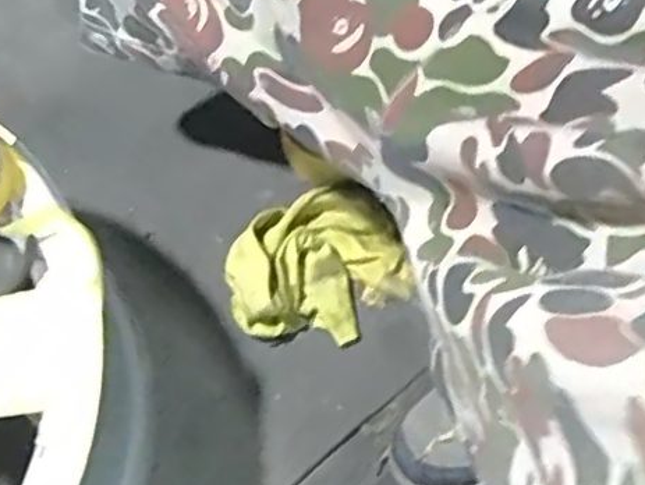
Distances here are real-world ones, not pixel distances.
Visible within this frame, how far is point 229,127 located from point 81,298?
27.6 cm

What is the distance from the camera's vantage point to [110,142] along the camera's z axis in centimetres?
68.8

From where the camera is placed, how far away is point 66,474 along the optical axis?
42.5 cm

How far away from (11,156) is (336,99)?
21.2 centimetres

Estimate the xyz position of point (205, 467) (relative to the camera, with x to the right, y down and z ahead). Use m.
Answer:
(-0.088, 0.169, 0.601)

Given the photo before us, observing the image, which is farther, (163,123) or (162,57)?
(163,123)

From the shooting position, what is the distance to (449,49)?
378 millimetres

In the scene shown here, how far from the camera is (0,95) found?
0.701 m

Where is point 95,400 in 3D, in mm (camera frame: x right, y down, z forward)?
(-125, 87, 437)

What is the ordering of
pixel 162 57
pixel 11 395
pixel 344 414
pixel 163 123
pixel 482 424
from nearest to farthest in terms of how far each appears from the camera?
pixel 482 424
pixel 11 395
pixel 162 57
pixel 344 414
pixel 163 123

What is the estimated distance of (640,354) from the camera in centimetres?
19.2

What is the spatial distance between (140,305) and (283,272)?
0.120 meters

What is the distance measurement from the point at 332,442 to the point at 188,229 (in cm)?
20.9

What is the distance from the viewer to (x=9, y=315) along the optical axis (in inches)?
18.01

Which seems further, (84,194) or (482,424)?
(84,194)

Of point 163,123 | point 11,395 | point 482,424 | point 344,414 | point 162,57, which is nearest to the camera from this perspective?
point 482,424

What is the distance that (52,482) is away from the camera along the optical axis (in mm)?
426

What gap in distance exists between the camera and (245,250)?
0.625 m

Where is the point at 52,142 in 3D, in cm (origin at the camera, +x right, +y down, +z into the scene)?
(-23.5, -8.6, 68.2)

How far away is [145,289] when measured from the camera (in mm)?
643

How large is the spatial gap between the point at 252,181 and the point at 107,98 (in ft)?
0.505

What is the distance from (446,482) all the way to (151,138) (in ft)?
1.235

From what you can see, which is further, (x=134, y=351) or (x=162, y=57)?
(x=134, y=351)
